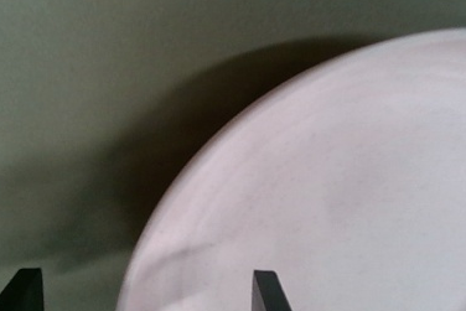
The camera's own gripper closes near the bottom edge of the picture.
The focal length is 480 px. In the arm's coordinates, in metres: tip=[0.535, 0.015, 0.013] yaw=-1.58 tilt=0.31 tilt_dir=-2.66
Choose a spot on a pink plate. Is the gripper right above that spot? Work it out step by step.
Pink plate: at (397, 180)
Where the gripper would land: (146, 308)
Gap right in the image ≈ 0.097 m
Gap up in the image ≈ 0.033 m
Image right, in the arm's axes = (cos(yaw), sin(yaw)) = (cos(-1.58), sin(-1.58)) = (-0.009, -1.000)
Image up, in the arm's axes = (-sin(yaw), cos(yaw)) = (1.000, -0.009)
Move = gap right × image right + gap up × image up = 0.097 × (-0.009, -1.000) + 0.033 × (1.000, -0.009) = (0.032, -0.097) m
New position = tip + move = (0.535, 0.015) + (0.032, -0.097) = (0.567, -0.082) m
Length of the move = √(0.032² + (-0.097)²) = 0.102 m
Lined up (within 0.02 m)? 0.102 ≥ 0.02, so no
